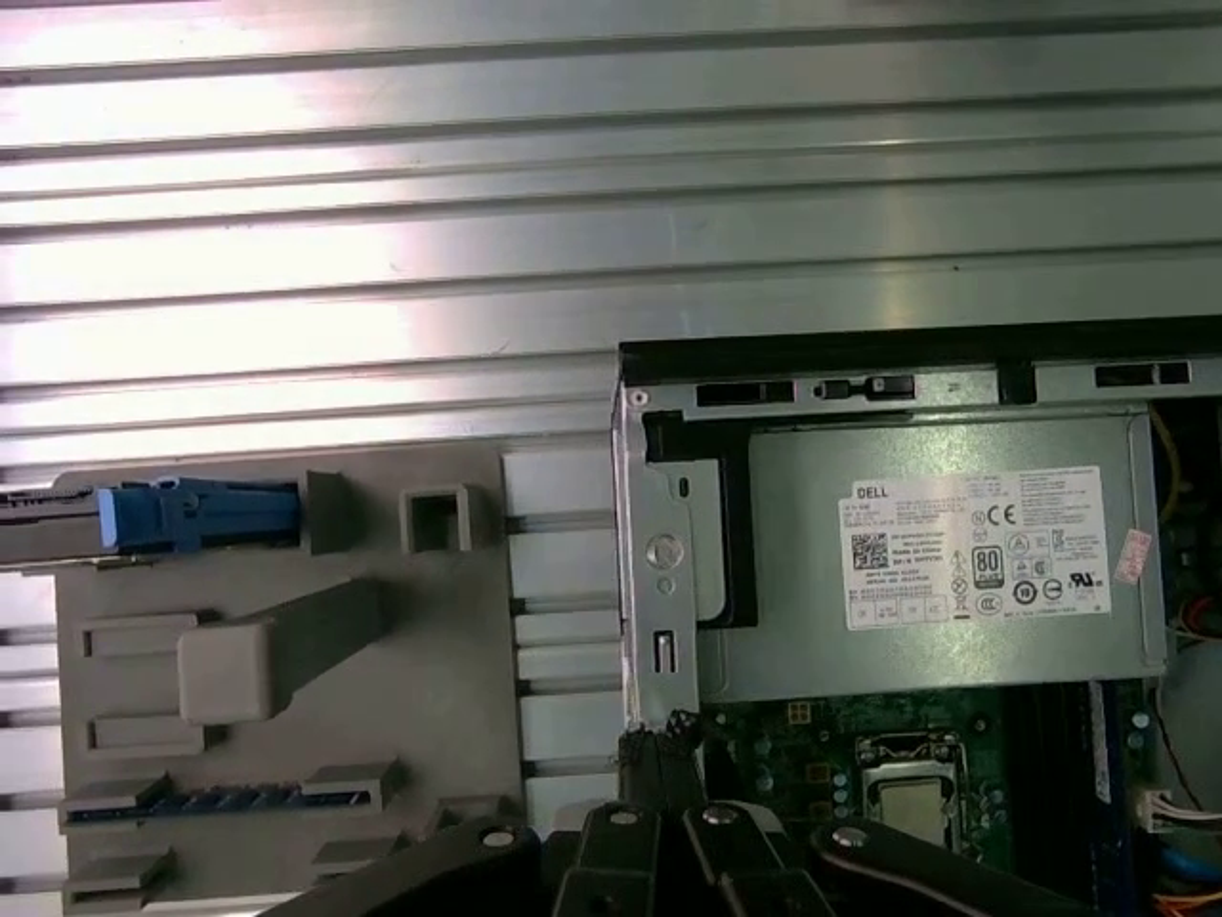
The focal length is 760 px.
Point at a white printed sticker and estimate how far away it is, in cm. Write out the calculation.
Location: (951, 545)
Edges: (842, 556), (1105, 539)
Span in pixels = √((1105 − 842)² + (556 − 539)²) = 264 px
Actual span ≈ 7.7 cm
Distance from the camera = focal length × actual span / span in pixels = 760 × 7.7 / 264 = 22.2 cm
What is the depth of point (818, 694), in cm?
21.3
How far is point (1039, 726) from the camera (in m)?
0.348
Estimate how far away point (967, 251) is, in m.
0.376
